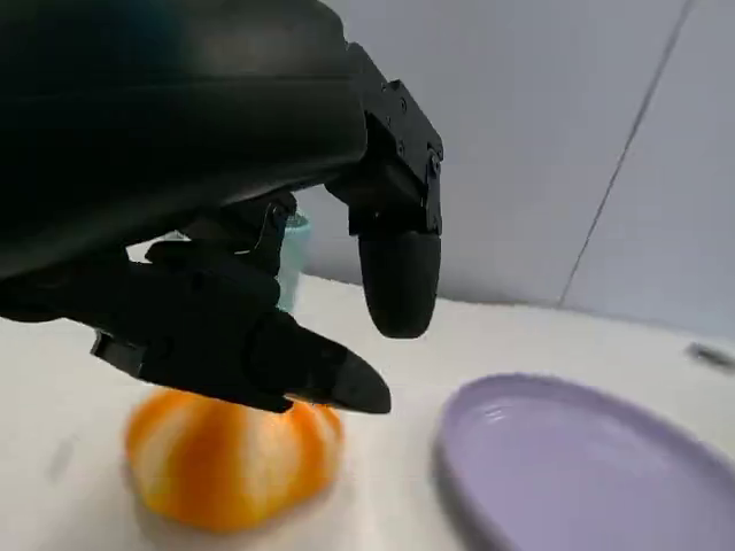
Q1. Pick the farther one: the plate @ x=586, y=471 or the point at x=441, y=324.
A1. the point at x=441, y=324

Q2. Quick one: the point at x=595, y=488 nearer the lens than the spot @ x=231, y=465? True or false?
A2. false

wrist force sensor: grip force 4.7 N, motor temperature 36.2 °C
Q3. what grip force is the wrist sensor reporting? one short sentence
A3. the grip force is 4.7 N.

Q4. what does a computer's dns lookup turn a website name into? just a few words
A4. an ip address

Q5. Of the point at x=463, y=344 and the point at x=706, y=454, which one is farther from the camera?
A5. the point at x=463, y=344

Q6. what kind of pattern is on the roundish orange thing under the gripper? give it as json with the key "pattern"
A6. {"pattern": "stripes"}

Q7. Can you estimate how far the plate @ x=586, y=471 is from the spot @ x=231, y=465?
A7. around 22.6 cm

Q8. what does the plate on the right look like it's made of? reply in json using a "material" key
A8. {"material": "plastic"}

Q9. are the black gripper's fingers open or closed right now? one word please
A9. open

